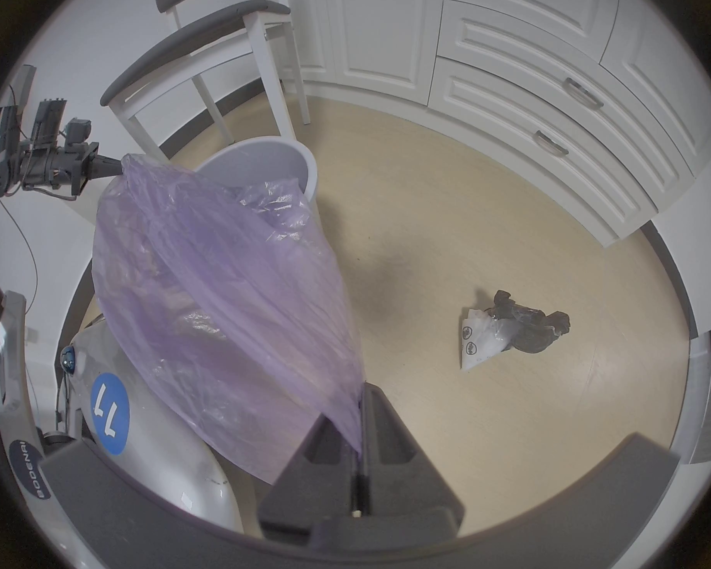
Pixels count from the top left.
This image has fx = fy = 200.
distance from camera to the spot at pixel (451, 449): 28.8 cm.
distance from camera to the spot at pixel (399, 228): 44.6 cm.
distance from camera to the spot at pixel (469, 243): 42.5 cm.
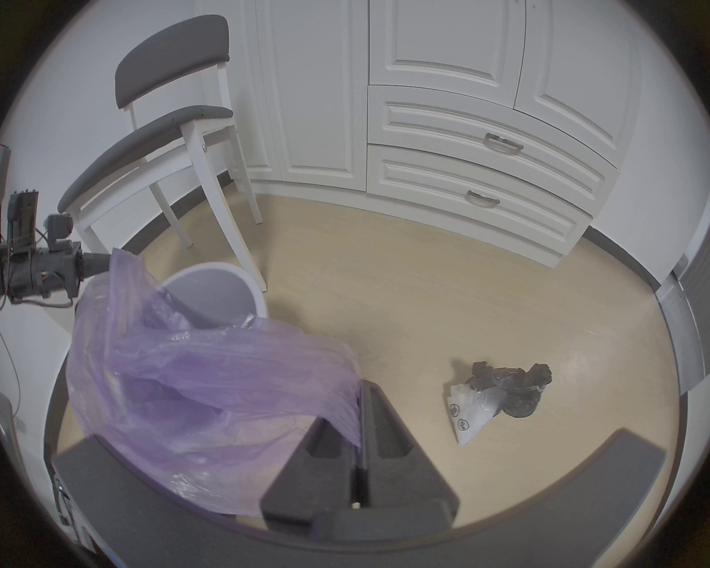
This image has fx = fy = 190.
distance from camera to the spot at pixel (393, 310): 45.6 cm.
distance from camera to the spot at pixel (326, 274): 53.2 cm.
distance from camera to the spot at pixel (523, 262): 56.4 cm.
